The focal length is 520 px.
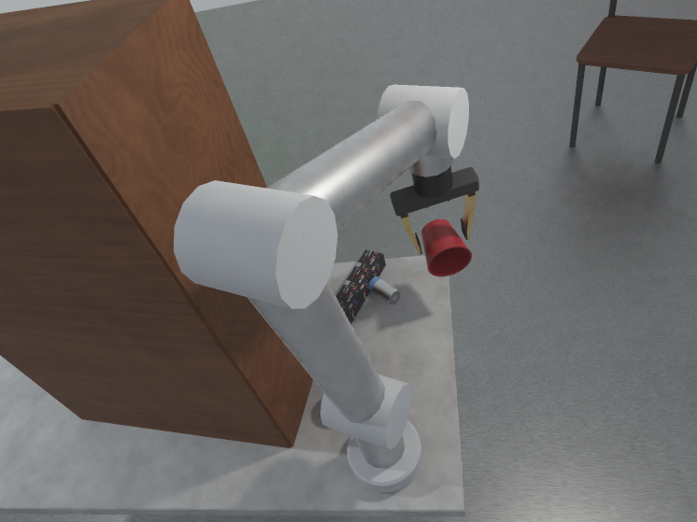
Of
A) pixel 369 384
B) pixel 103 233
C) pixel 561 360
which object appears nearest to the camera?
pixel 103 233

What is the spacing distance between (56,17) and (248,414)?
58.1 cm

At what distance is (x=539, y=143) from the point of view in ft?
8.459

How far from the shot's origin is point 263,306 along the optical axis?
17.41 inches

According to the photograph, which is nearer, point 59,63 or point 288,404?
point 59,63

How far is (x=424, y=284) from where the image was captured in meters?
1.059

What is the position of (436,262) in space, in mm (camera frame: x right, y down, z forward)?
(157, 3, 916)

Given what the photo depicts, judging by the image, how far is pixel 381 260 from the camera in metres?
1.091

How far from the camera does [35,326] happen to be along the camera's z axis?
0.735m

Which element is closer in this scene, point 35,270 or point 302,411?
point 35,270

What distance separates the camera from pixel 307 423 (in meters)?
0.904

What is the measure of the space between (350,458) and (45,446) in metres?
0.603

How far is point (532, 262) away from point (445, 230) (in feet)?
4.362

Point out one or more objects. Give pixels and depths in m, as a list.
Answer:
- battery [384,290]: 1.029 m
- box [360,283]: 1.048 m
- cup [440,241]: 0.864 m

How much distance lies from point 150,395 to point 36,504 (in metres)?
0.314

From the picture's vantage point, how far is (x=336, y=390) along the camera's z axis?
58.4 cm

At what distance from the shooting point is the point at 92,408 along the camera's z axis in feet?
3.113

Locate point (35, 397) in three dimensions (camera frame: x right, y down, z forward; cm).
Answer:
(-64.0, 27.9, 107.5)
